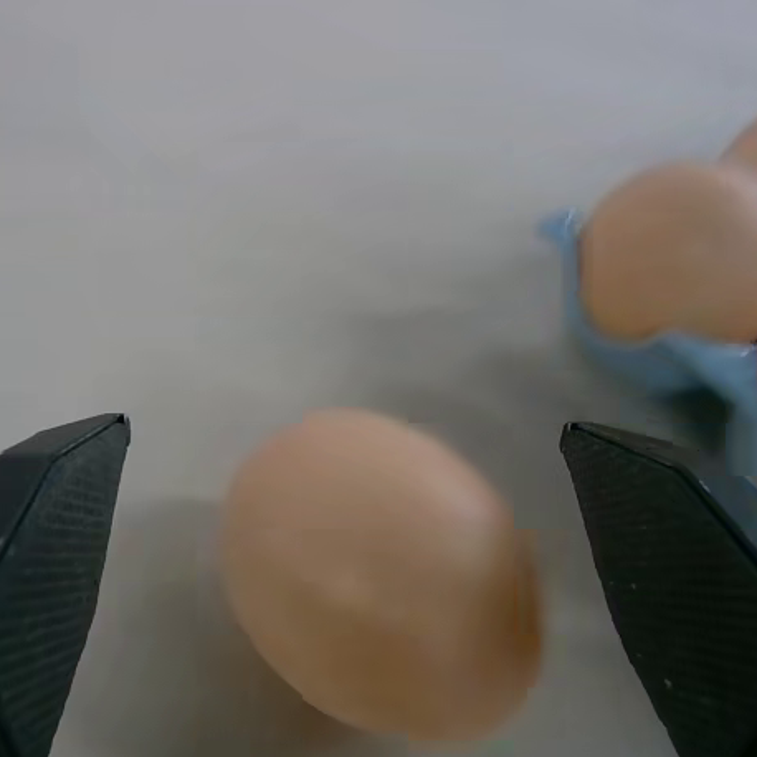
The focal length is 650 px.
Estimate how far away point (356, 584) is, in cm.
8.3
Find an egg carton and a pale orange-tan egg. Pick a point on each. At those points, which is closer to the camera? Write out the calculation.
Egg carton: pixel (723, 371), depth ≈ 12.2 cm
Pale orange-tan egg: pixel (380, 582), depth ≈ 8.2 cm
Depths: 8.2 < 12.2
Closer to the camera: pale orange-tan egg
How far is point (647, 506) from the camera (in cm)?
7.8
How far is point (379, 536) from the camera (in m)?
0.083
